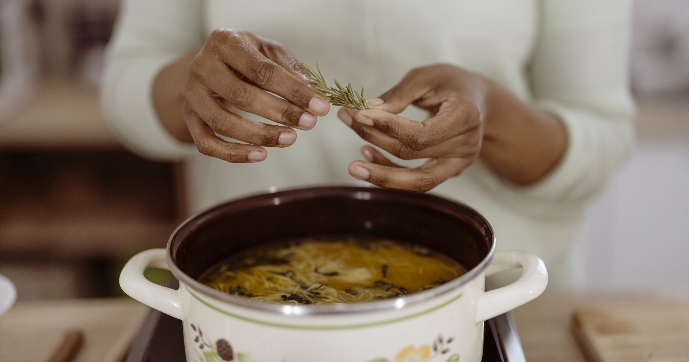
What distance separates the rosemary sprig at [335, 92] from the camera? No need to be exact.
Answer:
Roughly 522 millimeters.
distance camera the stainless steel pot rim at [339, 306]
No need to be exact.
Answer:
Somewhere near 394 millimeters.
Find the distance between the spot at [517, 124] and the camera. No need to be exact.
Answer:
Around 706 millimeters.
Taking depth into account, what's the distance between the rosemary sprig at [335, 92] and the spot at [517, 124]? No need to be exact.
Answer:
Approximately 261 millimeters.
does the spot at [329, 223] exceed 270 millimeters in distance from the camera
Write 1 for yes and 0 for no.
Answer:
1
